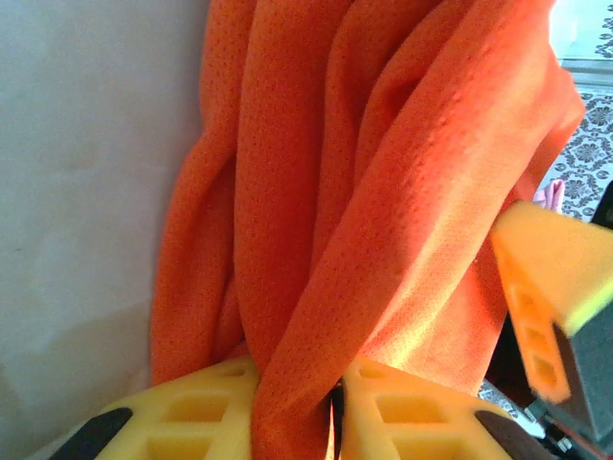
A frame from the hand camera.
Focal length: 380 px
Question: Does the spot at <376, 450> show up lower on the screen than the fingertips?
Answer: yes

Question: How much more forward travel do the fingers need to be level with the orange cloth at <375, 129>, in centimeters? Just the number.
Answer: 0.6

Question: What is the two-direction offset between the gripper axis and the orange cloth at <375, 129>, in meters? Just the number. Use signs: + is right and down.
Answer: 0.014, -0.058

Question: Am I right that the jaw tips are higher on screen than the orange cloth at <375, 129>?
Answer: no

